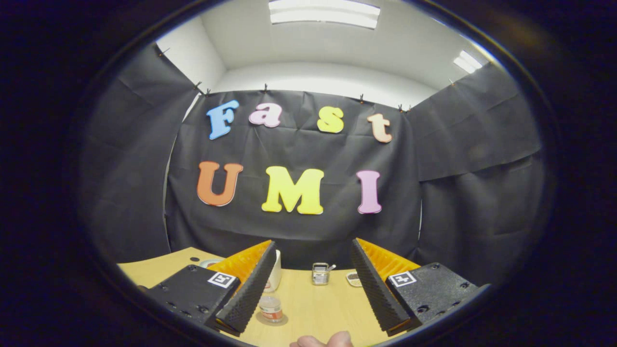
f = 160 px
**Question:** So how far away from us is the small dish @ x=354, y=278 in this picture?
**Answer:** roughly 59.8 centimetres

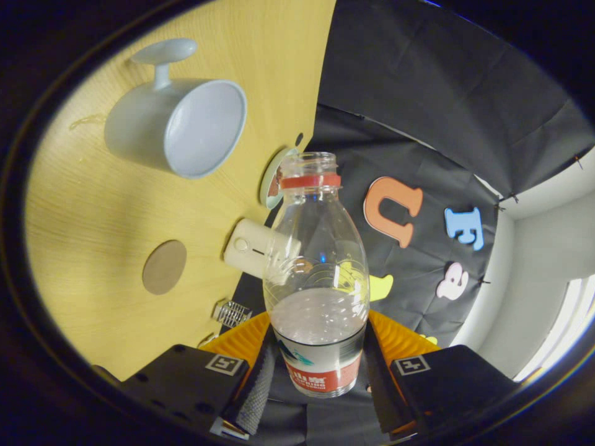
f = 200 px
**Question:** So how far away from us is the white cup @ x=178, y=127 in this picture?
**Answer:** roughly 8.3 centimetres

